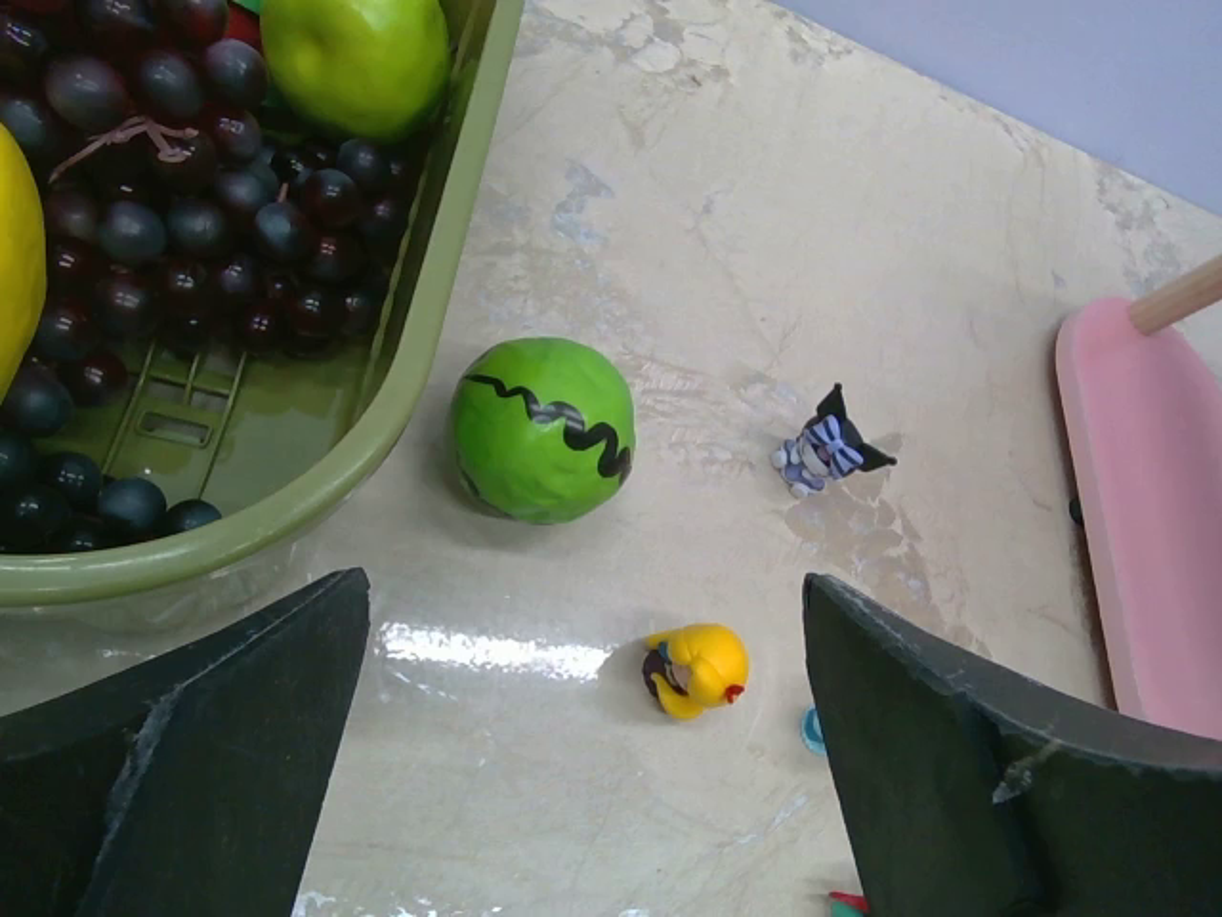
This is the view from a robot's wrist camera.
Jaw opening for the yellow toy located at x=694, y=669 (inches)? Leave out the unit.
1.3

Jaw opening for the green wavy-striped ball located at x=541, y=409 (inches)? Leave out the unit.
2.9

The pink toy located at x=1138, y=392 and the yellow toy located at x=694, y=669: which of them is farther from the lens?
pink toy

